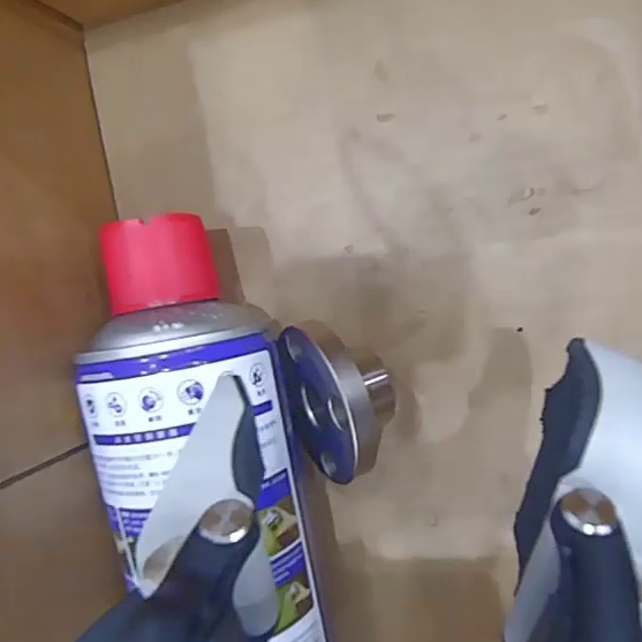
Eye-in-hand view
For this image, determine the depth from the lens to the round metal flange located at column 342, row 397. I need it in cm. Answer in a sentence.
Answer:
The range from the camera to the round metal flange located at column 342, row 397 is 16.1 cm.
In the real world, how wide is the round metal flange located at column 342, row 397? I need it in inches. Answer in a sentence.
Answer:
A gripper closing on the round metal flange located at column 342, row 397 needs an opening of about 1.4 in.
